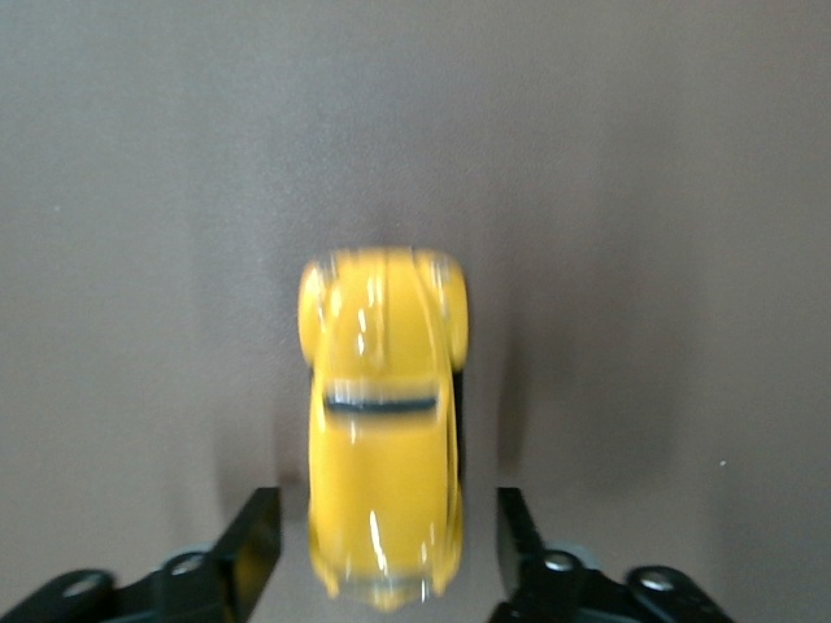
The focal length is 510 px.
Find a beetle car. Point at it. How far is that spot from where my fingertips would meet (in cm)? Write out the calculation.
Where the fingertips would meet: pixel (387, 507), depth ~ 16.4 cm
Beetle car: pixel (382, 312), depth ~ 11.6 cm
Ahead = object depth - fingertip depth = 11.6 - 16.4 = -4.8 cm
Right of the fingertips ~ 0.2 cm
Down from the fingertips ~ -6.3 cm
Total distance = sqrt(ahead**2 + right**2 + down**2) = sqrt((-4.8)**2 + 0.2**2 + (-6.3)**2) = 7.9 cm
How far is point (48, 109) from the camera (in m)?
0.141
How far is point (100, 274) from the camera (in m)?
0.148
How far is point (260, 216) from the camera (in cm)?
14.7
